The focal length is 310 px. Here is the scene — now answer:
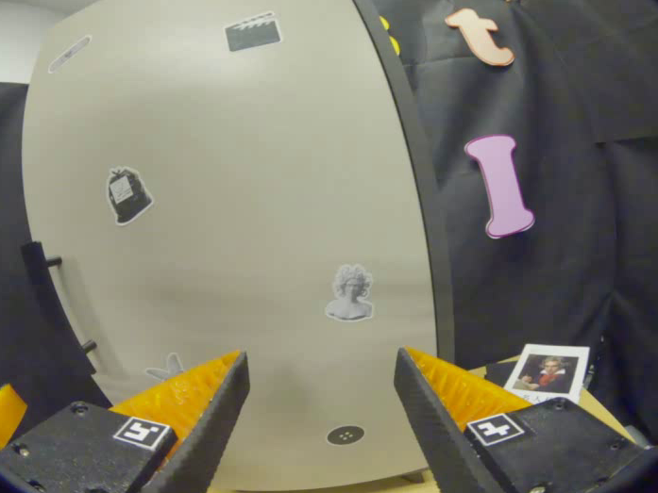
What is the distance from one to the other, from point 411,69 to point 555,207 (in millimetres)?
656

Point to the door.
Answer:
(236, 251)

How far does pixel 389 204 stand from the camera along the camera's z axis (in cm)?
22.0

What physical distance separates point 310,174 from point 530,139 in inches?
34.09

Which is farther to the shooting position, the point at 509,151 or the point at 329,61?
the point at 509,151

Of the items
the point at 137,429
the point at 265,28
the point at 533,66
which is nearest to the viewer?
the point at 137,429

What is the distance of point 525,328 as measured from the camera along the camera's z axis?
0.760 meters

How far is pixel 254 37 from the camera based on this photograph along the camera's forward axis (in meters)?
0.187

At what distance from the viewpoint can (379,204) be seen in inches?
8.61

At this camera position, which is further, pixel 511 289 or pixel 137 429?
pixel 511 289

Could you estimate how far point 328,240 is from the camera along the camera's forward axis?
0.217m

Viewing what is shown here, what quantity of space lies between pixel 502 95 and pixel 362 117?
847 mm

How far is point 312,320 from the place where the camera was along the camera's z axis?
0.217 m

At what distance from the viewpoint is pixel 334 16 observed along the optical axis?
192 mm

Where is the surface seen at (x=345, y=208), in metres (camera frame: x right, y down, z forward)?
(0.012, -0.030, 0.216)

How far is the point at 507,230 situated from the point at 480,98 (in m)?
0.462

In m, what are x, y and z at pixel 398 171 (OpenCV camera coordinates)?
(0.053, -0.064, 0.218)

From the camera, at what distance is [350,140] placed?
0.687ft

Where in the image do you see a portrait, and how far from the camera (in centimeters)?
[546,373], 43.2 centimeters
